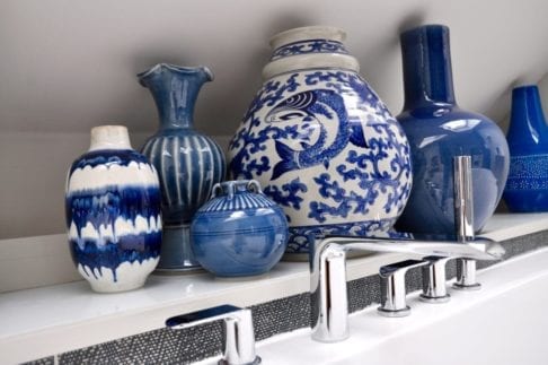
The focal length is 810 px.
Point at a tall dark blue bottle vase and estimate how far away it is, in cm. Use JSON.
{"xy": [444, 138], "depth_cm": 128.3}
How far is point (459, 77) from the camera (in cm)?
164.2
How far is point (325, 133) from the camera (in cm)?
109.6
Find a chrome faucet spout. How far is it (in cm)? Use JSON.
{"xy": [337, 272], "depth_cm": 101.6}
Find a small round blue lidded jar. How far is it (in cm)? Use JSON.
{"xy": [239, 231], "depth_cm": 99.7}
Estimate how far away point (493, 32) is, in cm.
159.7
